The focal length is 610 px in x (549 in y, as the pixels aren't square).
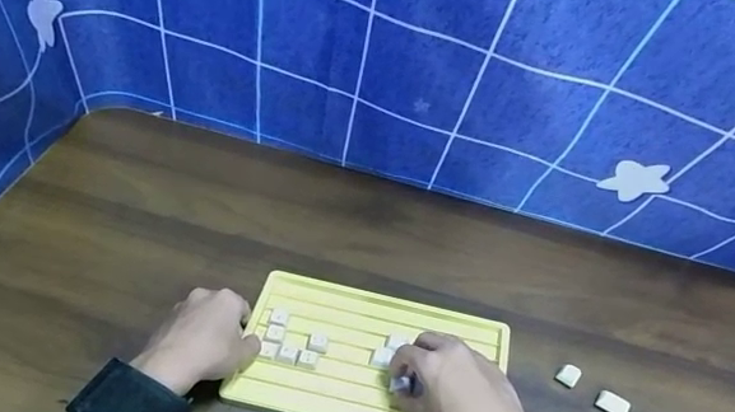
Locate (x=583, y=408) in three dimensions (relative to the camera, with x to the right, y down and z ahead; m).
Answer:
(0.195, 0.202, 0.524)

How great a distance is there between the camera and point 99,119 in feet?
2.43

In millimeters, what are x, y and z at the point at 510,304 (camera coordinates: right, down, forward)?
(143, 109, 596)

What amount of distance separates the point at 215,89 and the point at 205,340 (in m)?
0.36

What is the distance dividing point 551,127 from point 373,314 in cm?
24.9

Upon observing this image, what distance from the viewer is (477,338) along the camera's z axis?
1.824ft

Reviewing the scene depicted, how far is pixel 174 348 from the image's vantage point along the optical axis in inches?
16.30

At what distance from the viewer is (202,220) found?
62.1 cm

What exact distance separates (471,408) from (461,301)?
193 mm

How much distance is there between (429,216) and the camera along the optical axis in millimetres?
680

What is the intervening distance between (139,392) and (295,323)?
0.18 metres

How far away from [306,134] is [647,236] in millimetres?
396

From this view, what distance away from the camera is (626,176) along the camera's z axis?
58.6 cm

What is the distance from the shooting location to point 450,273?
618 mm

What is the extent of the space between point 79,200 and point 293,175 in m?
0.22

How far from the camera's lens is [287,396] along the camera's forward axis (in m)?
0.48

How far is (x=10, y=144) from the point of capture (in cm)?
60.8

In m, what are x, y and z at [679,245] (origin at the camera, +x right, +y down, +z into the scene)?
(0.341, 0.047, 0.658)
